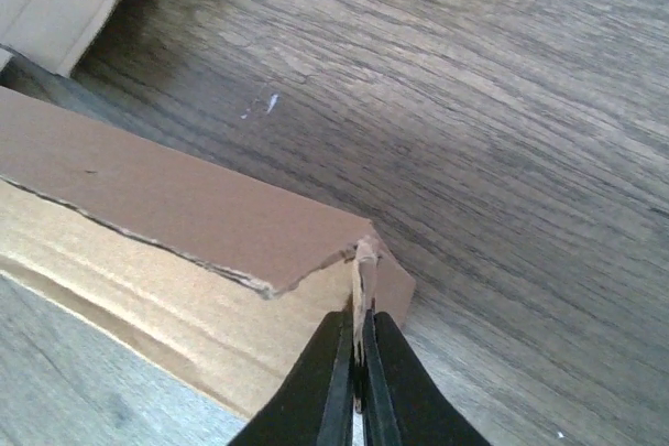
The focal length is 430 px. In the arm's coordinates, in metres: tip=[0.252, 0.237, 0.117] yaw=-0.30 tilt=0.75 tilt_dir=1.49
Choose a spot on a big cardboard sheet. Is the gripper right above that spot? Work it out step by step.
Big cardboard sheet: pixel (123, 225)
Where the gripper would land: (402, 324)
Offset right in the image: about -0.062 m
Offset up in the image: about 0.027 m
Image right, in the arm's axes = (cos(yaw), sin(yaw)) = (cos(-0.30), sin(-0.30)) = (0.955, -0.296)
Image up, in the arm's axes = (-sin(yaw), cos(yaw)) = (0.296, 0.955)
Move = offset right * image right + offset up * image up = -0.062 * (0.955, -0.296) + 0.027 * (0.296, 0.955) = (-0.051, 0.044) m
Target = tip + move = (0.252, 0.237) + (-0.051, 0.044) = (0.201, 0.281) m
Distance to move = sqrt((-0.051)^2 + 0.044^2) = 0.067 m
Lined up (within 0.02 m)? 0.067 >= 0.02, so no
